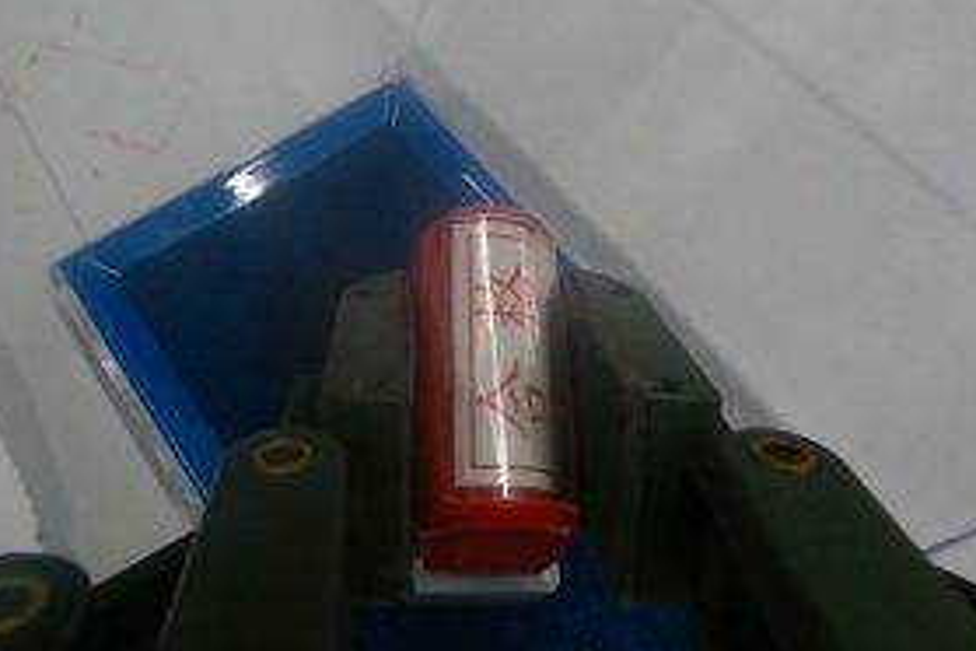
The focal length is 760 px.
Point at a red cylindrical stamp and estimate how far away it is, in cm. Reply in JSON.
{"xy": [494, 512], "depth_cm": 8.3}
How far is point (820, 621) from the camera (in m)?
0.05
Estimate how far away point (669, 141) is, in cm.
18.5
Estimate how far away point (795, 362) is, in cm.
16.1
